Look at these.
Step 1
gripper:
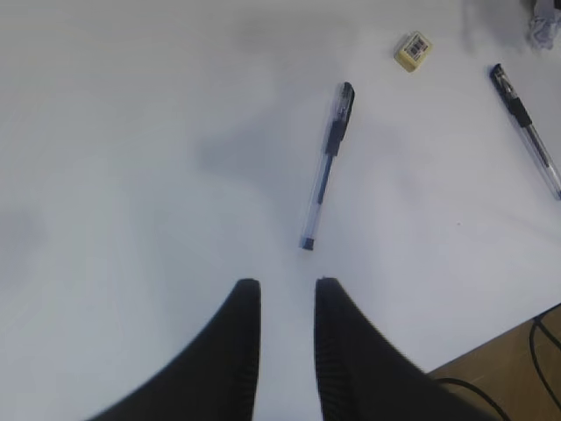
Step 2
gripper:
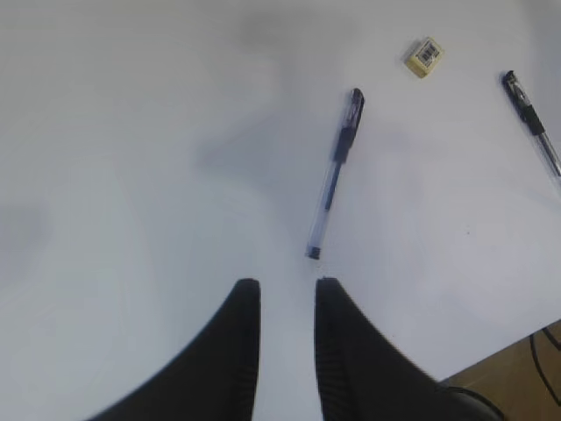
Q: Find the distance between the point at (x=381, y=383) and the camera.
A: 7.1 cm.
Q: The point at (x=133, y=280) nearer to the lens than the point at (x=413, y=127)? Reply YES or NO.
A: YES.
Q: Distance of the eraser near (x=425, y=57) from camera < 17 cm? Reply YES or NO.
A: NO.
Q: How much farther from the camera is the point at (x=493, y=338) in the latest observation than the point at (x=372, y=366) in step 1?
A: 29.7 cm.
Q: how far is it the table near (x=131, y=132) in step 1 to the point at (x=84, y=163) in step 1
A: 4.0 cm.
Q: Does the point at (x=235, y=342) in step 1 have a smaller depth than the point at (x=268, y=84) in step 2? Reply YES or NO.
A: YES.
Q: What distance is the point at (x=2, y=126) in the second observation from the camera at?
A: 28.8 cm.
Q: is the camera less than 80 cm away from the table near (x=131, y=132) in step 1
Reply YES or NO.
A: YES.
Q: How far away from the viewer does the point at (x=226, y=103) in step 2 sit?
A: 33.6 cm.
